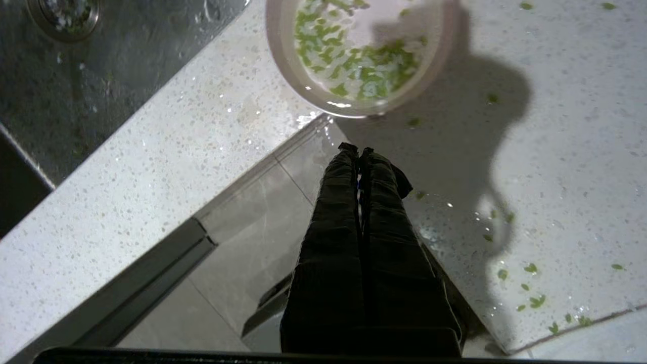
1. depth of the bowl seen at (303, 86)
Tell me briefly.
The z-distance from the camera to the bowl seen at (303, 86) is 10.2 in.
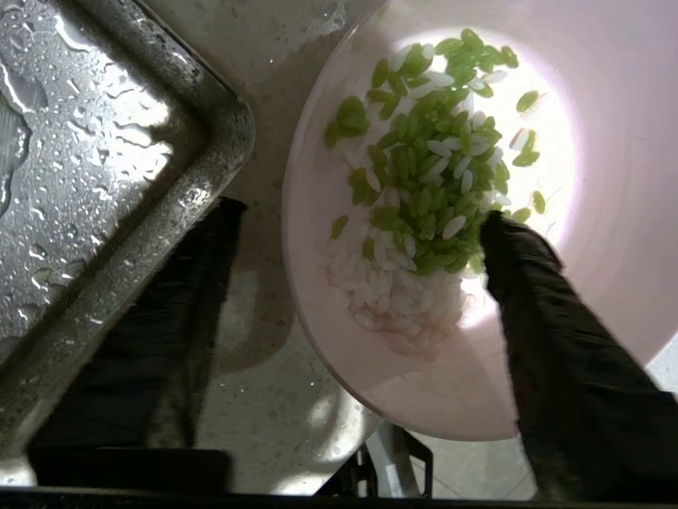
2. depth of the surface at (290, 324)
Tell me briefly.
The z-distance from the camera to the surface at (290, 324) is 6.6 in.
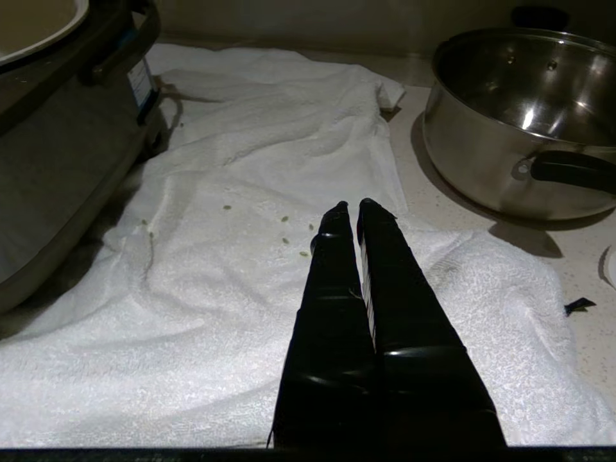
3. depth of the surface at (514, 438)
Tell me briefly.
The z-distance from the camera to the surface at (514, 438) is 8.9 in.
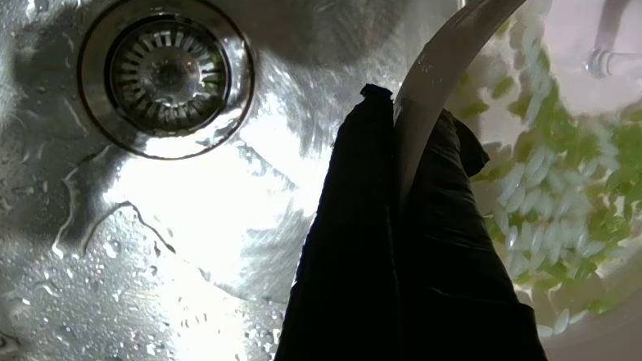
4. depth of the surface at (65, 352)
Tell me briefly.
The z-distance from the camera to the surface at (65, 352) is 16.0 in.
